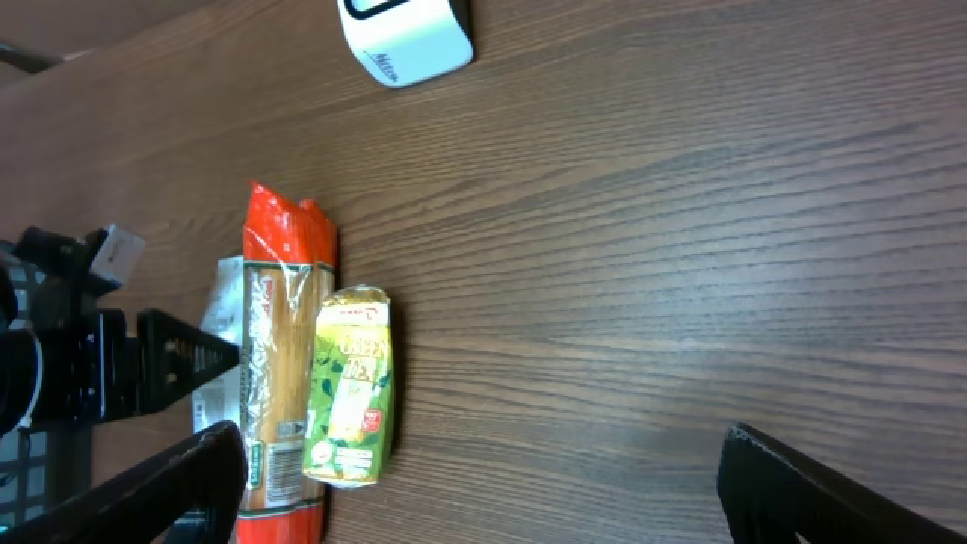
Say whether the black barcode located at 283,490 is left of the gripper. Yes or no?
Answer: Yes
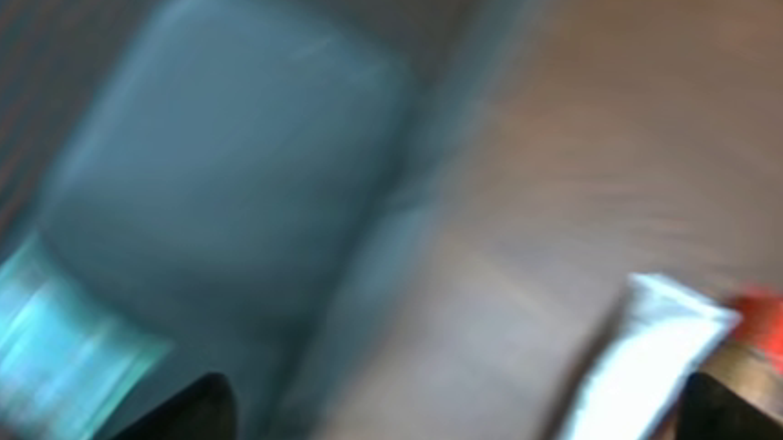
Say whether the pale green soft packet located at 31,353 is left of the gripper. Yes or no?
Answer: Yes
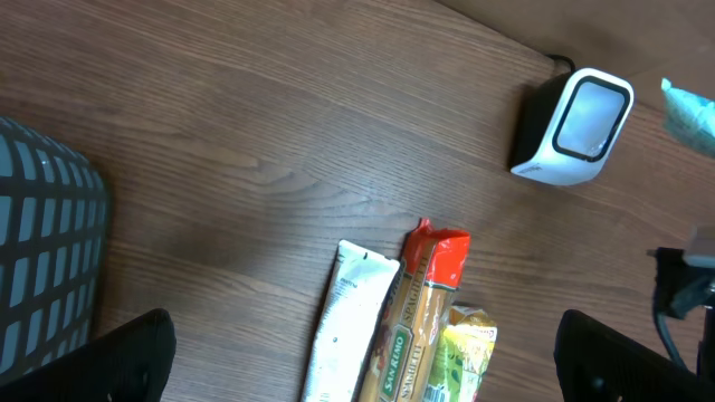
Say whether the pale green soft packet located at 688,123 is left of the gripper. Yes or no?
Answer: No
